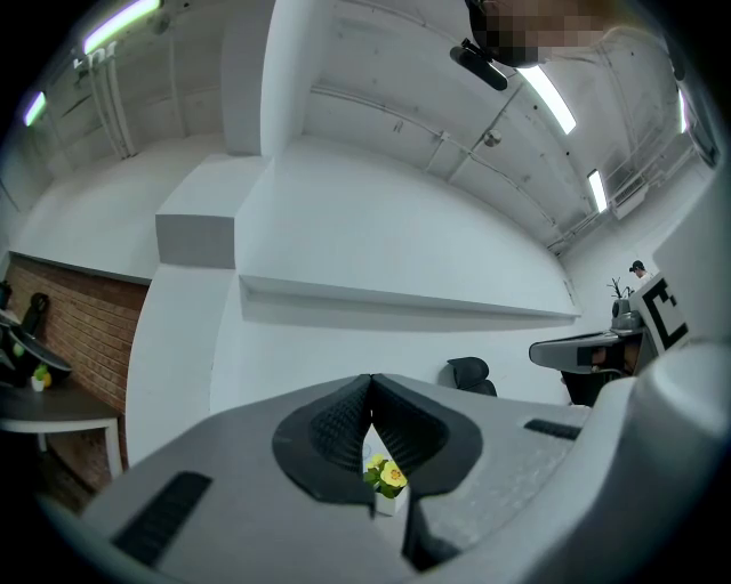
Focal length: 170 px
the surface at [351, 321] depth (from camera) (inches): 33.4
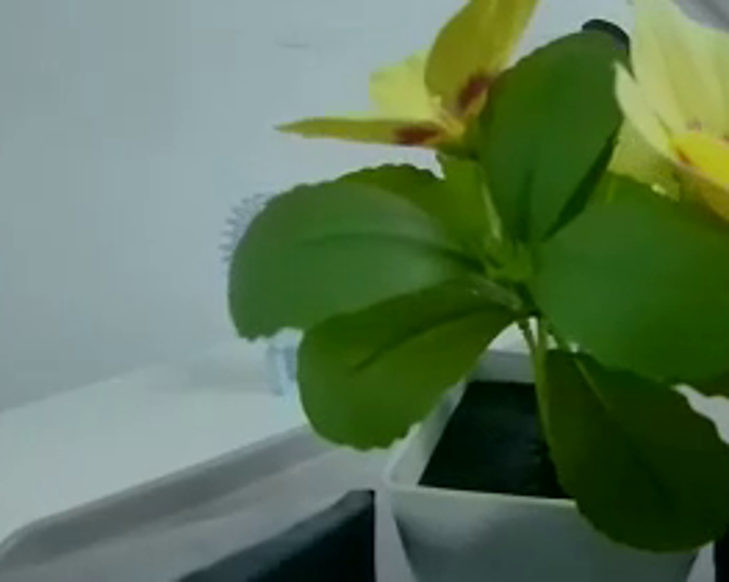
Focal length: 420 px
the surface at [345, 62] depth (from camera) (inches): 18.9
